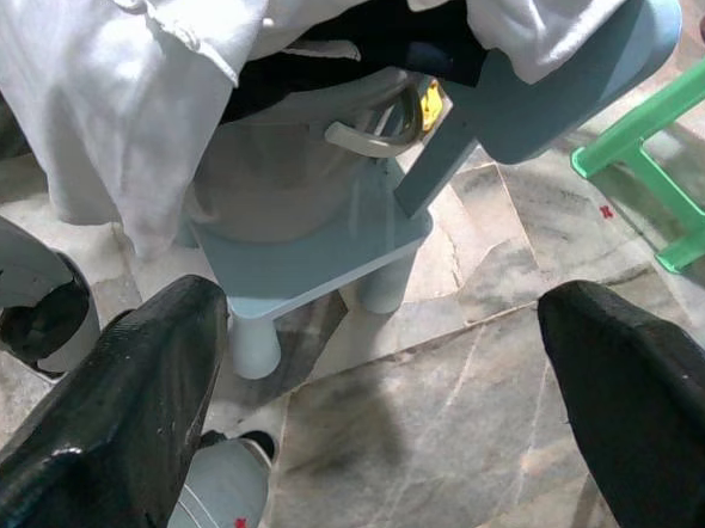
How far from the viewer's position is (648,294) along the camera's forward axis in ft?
3.18

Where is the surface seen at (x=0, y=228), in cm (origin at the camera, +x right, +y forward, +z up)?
(-26.6, 36.2, 2.7)

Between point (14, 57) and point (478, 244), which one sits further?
point (478, 244)

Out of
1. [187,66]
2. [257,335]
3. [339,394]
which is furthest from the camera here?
[339,394]

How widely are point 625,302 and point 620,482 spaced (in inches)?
1.14

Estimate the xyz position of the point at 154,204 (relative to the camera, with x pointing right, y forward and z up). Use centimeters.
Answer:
(-13.2, 32.1, 3.9)

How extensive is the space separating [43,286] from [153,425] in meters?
0.43

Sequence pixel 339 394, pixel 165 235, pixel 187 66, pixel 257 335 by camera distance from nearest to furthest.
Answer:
1. pixel 187 66
2. pixel 165 235
3. pixel 257 335
4. pixel 339 394

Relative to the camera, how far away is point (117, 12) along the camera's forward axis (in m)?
0.22

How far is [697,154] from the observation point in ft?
3.73

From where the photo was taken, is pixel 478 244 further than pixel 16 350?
Yes

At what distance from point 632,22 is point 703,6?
1.39 m

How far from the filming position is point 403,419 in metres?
0.80

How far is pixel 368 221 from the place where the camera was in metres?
0.64

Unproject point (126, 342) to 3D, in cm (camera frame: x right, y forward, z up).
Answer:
(-3.2, 6.9, -1.1)

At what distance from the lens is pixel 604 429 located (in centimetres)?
8.0

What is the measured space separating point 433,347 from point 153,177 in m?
0.65

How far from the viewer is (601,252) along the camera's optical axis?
985 millimetres

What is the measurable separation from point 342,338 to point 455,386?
211 mm

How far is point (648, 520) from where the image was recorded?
0.07 m

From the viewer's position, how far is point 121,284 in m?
0.81

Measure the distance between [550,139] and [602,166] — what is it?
2.368ft

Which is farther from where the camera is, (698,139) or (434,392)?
(698,139)
